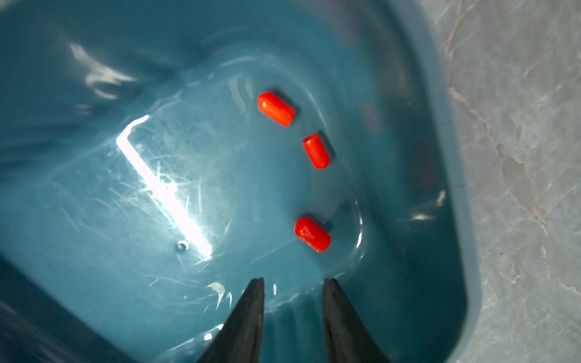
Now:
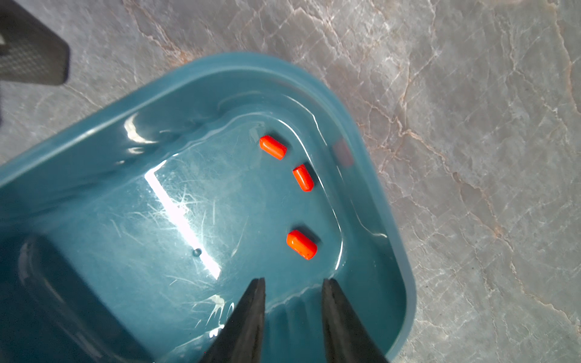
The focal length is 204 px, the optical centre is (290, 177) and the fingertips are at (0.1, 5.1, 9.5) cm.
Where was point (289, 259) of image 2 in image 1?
[297, 252]
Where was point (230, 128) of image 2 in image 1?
[217, 81]
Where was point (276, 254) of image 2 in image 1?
[281, 247]
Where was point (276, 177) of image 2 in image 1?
[280, 151]
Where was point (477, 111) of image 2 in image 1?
[538, 64]
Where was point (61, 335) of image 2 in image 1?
[17, 349]
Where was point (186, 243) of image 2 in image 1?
[166, 236]
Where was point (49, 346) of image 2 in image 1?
out of view
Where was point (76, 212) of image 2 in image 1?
[8, 201]
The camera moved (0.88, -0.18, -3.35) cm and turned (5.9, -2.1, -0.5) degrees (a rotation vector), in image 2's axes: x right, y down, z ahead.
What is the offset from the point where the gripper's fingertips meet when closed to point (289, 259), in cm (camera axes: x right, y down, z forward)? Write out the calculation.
Same point in image 1: (297, 252)
Lens distortion: small
Corrected for the turn = (297, 252) rotated by (-5.9, 2.1, 0.5) degrees = (304, 277)
Parallax in y = 277 − 259 = 18 px
Pixels from centre = 277 − 177 = 100 px
Depth = (focal length × move down − pixels from centre × move ahead) ÷ parallax = (204 × (-0.18) − 100 × (-3.35)) ÷ 18 = (-36.72 − (-335)) ÷ 18 = 298.28 ÷ 18 = 16.6 cm
Right of the camera ≈ -0.1 cm
Down from the camera ≈ 6.2 cm
From the fingertips = (right, down, depth) − fingertips = (-0.1, 6.2, 16.6) − (0.1, 5.1, 9.5) = (-0.2, 1.1, 7.1) cm
Between the fingers? no
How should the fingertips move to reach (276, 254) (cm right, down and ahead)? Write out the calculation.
Same point in image 1: (281, 247)
Lens distortion: small
Corrected for the turn = (281, 247) rotated by (-5.9, 2.1, 0.5) degrees = (288, 271)
Parallax in y = 271 − 254 = 17 px
Pixels from centre = 271 − 177 = 94 px
Depth = (focal length × move down − pixels from centre × move ahead) ÷ parallax = (204 × (-0.18) − 94 × (-3.35)) ÷ 17 = (-36.72 − (-314.9)) ÷ 17 = 278.18 ÷ 17 = 16.4 cm
Right of the camera ≈ -1.1 cm
Down from the camera ≈ 5.8 cm
From the fingertips = (right, down, depth) − fingertips = (-1.1, 5.8, 16.4) − (0.1, 5.1, 9.5) = (-1.2, 0.7, 6.9) cm
Between the fingers? no
